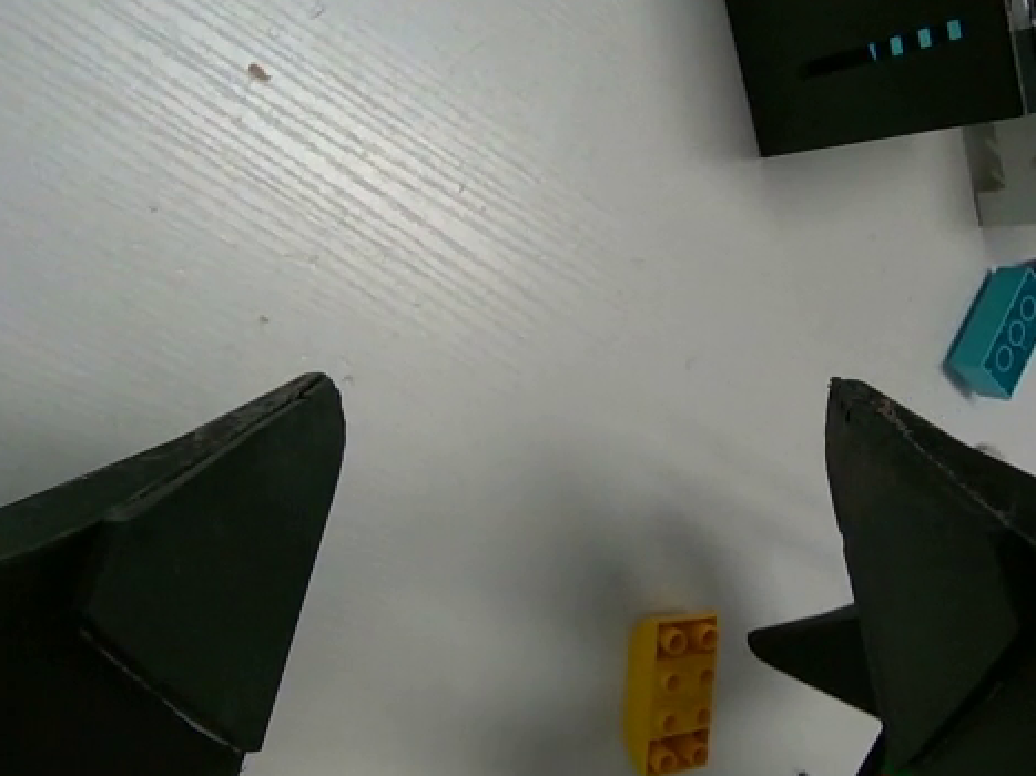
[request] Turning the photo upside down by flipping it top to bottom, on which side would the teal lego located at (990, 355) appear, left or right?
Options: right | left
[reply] right
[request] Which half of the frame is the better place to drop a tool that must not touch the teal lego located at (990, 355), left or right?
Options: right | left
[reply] left
